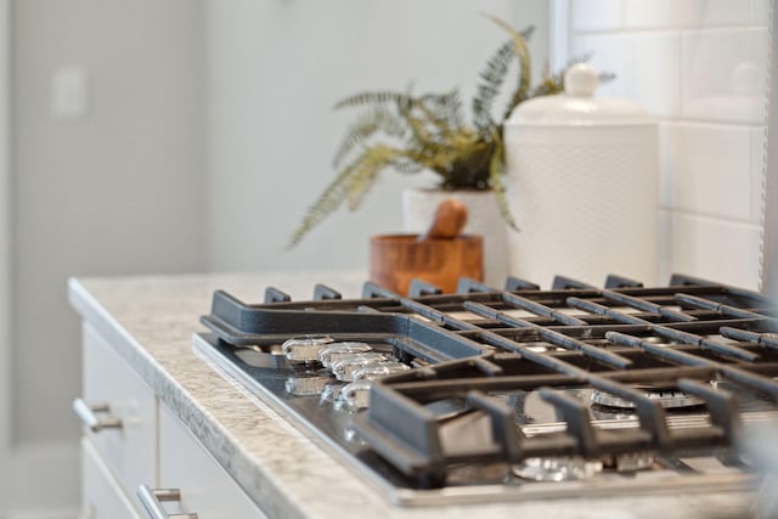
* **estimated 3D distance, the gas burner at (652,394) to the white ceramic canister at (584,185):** 2.1 feet.
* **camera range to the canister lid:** 7.4 feet.
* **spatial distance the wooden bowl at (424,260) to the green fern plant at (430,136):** 0.7 feet.
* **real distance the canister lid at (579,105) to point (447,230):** 0.7 feet.
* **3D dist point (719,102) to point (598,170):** 0.5 feet.
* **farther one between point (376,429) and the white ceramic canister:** The white ceramic canister.
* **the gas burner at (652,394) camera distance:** 5.3 feet.
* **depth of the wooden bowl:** 7.4 feet.
